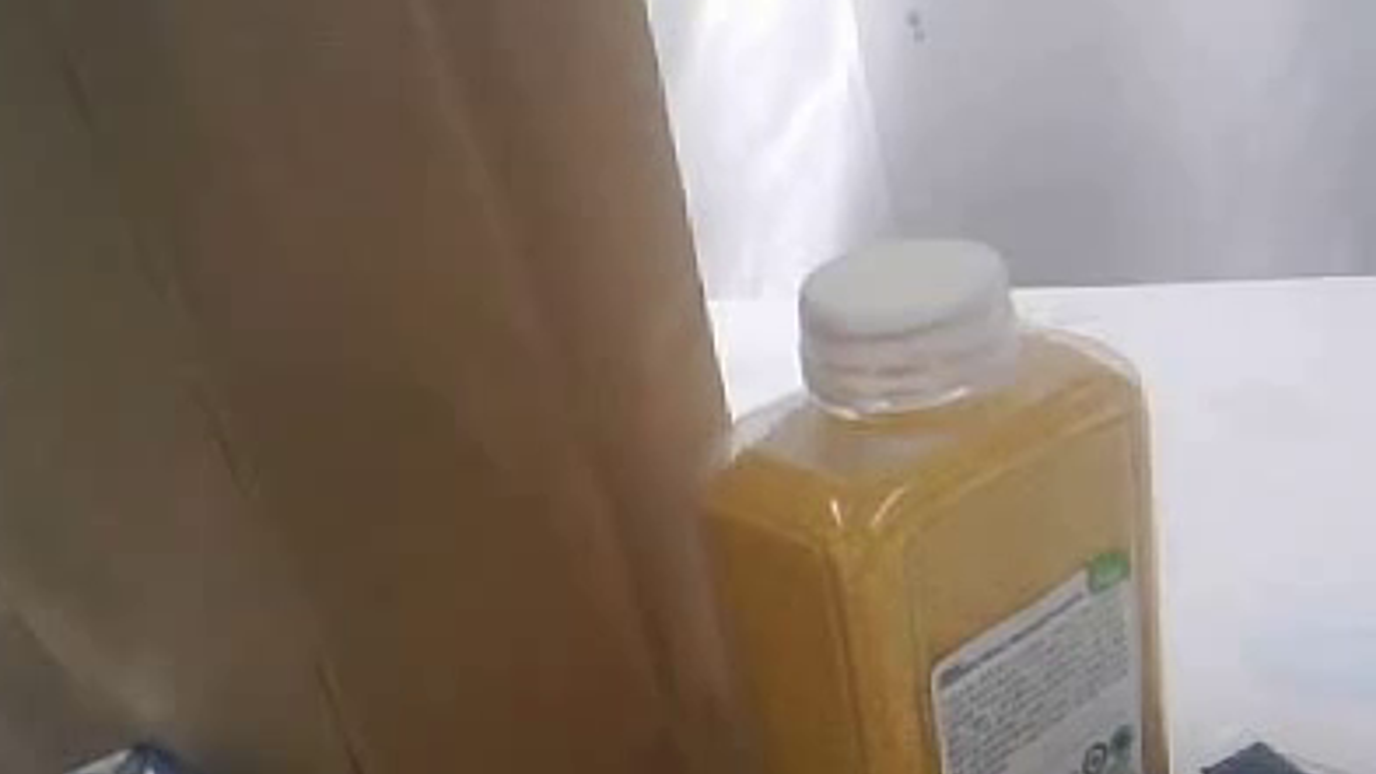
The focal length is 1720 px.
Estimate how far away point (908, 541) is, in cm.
31.9
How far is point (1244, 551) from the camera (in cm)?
52.2
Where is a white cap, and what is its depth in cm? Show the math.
Location: (905, 320)
Endpoints: (804, 332), (1014, 318)
Span in the image = √((1014 − 804)² + (332 − 318)²) = 210 px
Actual span ≈ 4.0 cm
Depth = focal length × actual span / span in the image = 1720 × 4.0 / 210 = 32.8 cm
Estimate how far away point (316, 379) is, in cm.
28.3
